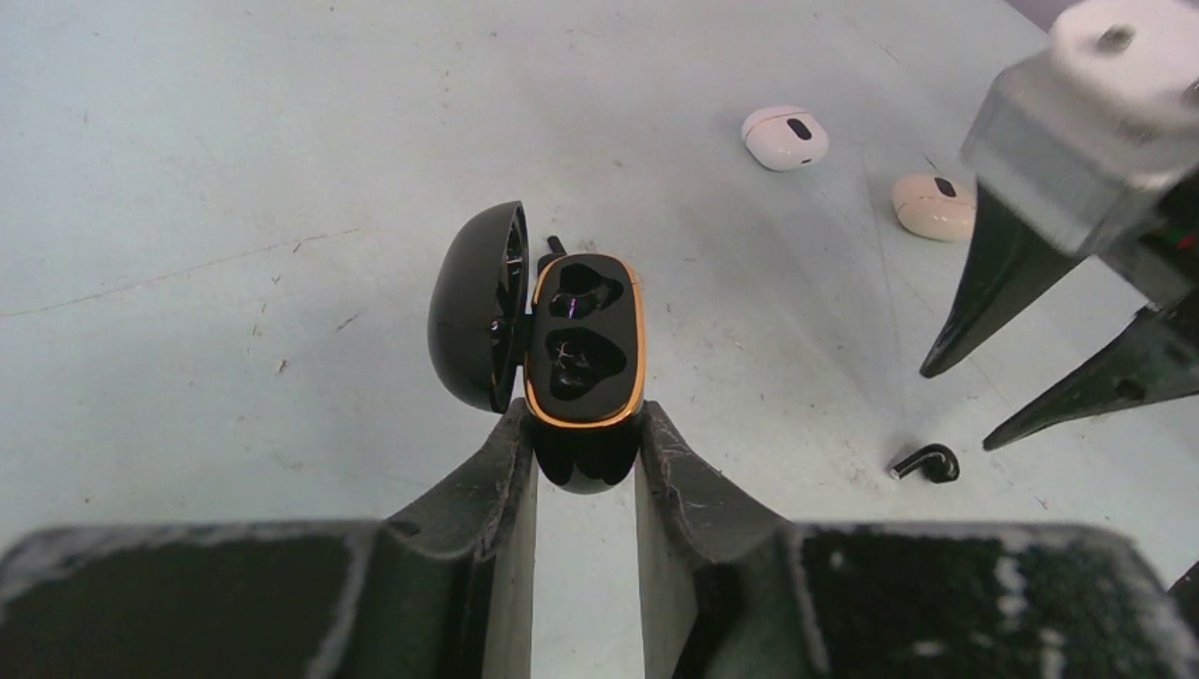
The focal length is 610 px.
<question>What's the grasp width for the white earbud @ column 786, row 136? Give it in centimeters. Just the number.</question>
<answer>4.9</answer>
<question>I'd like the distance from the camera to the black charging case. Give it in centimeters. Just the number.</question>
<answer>11.8</answer>
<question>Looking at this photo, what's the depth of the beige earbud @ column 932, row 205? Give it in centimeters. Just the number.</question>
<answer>36.8</answer>
